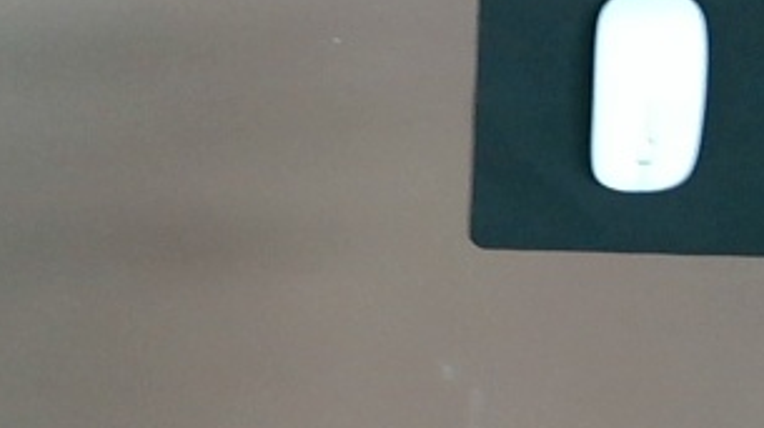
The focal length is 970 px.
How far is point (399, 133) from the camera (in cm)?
55.5
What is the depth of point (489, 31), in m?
0.533
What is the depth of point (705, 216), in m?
0.564
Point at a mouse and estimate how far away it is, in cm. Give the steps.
Location: (647, 106)
Edges: (594, 90), (705, 90)
Apparent size = 705 - 594 = 111 px
Actual size: about 6.0 cm
Distance = focal length * actual size / apparent size = 970 * 6.0 / 111 = 52.4 cm
